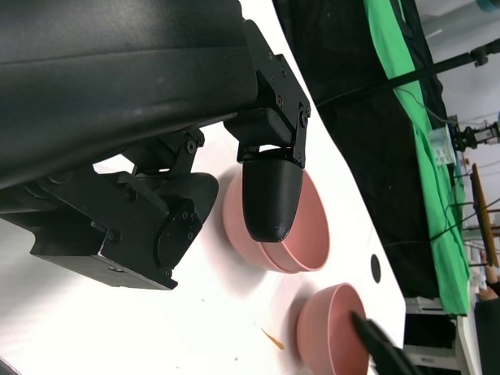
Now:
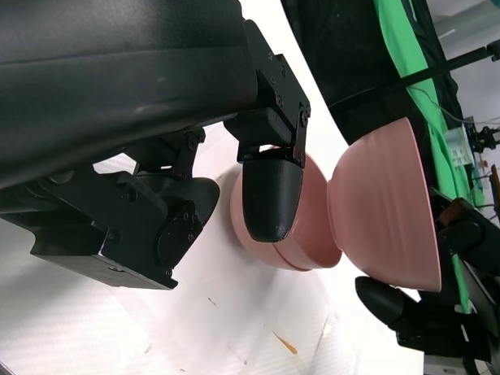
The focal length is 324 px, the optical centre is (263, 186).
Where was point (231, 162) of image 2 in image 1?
[223, 166]
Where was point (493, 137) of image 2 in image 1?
[475, 137]
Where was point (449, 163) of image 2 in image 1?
[432, 162]
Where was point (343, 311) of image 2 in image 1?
hidden
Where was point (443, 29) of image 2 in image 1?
[430, 29]
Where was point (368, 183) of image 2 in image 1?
moved
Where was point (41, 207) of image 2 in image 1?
on the gripper
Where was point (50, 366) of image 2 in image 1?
[53, 368]
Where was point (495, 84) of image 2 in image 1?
[478, 84]
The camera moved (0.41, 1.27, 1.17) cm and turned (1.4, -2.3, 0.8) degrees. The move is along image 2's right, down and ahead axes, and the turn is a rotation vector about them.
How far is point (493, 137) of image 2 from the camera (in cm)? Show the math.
Same point in image 1: (475, 137)
Lens distortion: small
Corrected for the turn = (475, 137) rotated by (-1.4, 2.3, -0.8) degrees = (493, 141)
Shift in y = 141 - 137 = 4 px, too small to triangulate
Depth ≈ 115.1 cm
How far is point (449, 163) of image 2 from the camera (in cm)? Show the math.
Same point in image 1: (432, 162)
Lens distortion: small
Corrected for the turn = (432, 162) rotated by (-1.4, 2.3, -0.8) degrees = (448, 167)
Shift in y = 167 - 163 = 4 px, too small to triangulate
Depth ≈ 88.0 cm
